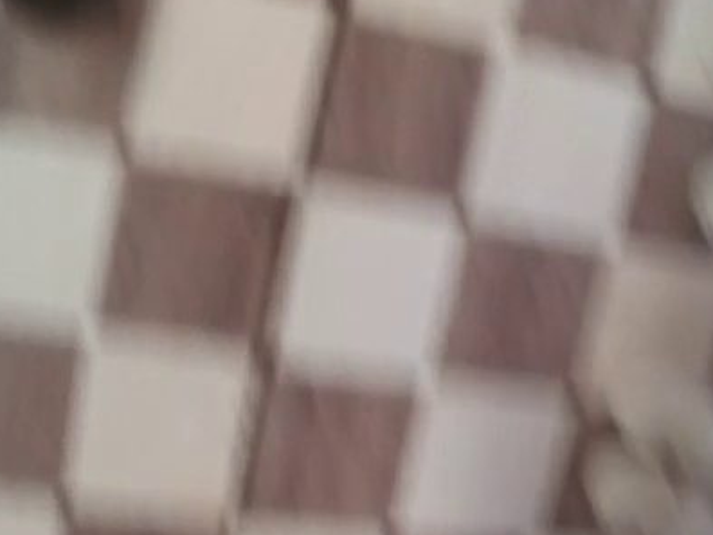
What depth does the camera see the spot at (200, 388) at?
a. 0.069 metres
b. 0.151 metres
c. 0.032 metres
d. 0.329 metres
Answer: b. 0.151 metres
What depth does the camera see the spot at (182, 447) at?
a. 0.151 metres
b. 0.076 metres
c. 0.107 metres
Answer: a. 0.151 metres
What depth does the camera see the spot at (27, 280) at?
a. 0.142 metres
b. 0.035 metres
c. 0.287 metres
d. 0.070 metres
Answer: a. 0.142 metres
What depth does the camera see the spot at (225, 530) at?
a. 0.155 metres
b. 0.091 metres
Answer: a. 0.155 metres
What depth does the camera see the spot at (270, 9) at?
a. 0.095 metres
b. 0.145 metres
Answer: b. 0.145 metres
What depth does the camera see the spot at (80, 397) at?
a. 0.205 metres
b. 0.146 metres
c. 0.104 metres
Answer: b. 0.146 metres
